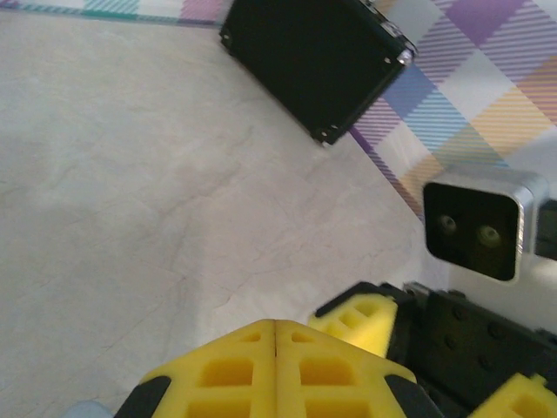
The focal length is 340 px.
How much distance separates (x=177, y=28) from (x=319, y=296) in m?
0.53

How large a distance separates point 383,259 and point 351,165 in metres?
0.20

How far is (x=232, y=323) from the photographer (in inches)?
14.49

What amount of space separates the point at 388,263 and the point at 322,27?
15.18 inches

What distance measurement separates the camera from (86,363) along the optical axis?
285 millimetres

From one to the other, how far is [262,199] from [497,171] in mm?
366

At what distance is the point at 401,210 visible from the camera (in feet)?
2.16

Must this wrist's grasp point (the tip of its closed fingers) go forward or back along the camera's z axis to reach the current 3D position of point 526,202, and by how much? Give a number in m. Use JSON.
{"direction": "forward", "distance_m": 0.032}

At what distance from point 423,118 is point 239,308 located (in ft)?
1.75

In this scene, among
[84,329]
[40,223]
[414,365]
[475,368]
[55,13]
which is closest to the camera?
[475,368]

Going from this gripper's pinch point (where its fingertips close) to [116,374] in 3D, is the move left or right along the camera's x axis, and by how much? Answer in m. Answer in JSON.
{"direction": "left", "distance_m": 0.136}

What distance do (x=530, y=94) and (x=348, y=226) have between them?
1.211ft

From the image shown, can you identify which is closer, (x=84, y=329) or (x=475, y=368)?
(x=475, y=368)

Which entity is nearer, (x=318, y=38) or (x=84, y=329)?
(x=84, y=329)

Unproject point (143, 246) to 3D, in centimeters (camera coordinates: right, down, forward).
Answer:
(-14.0, 3.8, 36.5)

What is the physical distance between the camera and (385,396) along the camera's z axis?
0.06m

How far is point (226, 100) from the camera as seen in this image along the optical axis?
0.57 meters

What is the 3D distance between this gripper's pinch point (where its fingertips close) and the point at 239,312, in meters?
0.30

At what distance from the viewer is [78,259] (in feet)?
1.07

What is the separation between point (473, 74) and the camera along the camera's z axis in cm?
59.7

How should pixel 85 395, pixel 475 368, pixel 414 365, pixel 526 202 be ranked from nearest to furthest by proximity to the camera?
pixel 526 202
pixel 475 368
pixel 414 365
pixel 85 395

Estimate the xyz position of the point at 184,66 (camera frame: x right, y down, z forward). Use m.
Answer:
(-0.150, -0.240, 0.567)

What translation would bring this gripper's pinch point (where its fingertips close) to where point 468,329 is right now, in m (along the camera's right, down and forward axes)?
(0.087, 0.018, 0.059)

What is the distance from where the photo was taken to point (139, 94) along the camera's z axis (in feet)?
1.58

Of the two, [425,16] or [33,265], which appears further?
[425,16]

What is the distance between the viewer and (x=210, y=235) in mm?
414

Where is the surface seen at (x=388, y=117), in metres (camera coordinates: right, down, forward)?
(0.244, -0.196, 0.723)
